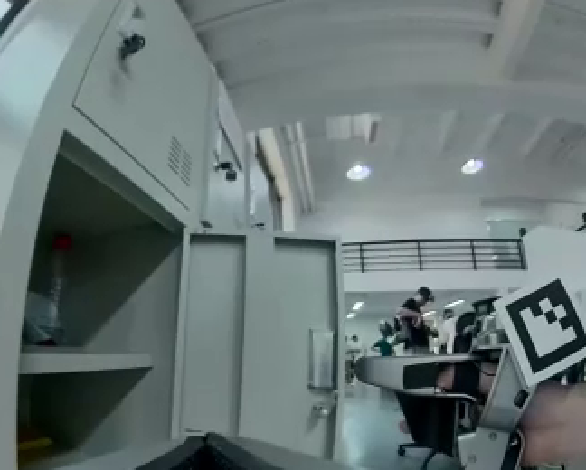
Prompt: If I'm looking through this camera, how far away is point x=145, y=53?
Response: 0.345m

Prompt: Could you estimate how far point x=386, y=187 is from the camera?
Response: 6.721m

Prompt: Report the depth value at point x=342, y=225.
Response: 6.873m

